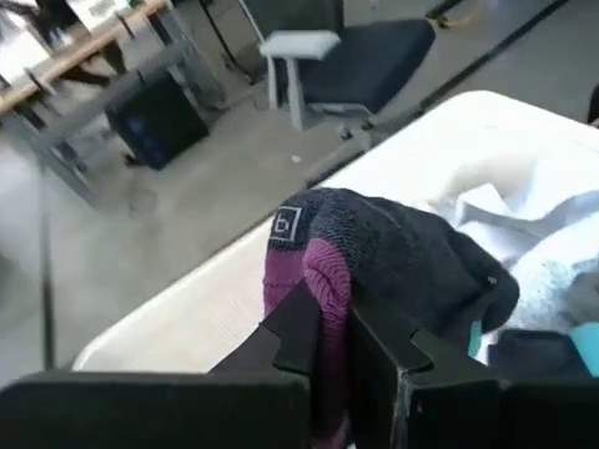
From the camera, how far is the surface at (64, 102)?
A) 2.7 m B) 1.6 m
A
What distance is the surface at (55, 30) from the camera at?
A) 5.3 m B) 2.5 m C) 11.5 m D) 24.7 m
B
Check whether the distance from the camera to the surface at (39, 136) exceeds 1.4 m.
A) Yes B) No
A
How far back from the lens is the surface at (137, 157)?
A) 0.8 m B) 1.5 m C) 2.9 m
C
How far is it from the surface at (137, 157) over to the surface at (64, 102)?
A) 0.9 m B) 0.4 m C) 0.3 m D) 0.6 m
D
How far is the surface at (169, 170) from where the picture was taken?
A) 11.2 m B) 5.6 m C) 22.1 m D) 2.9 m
D
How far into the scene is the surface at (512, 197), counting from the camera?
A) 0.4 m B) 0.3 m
B
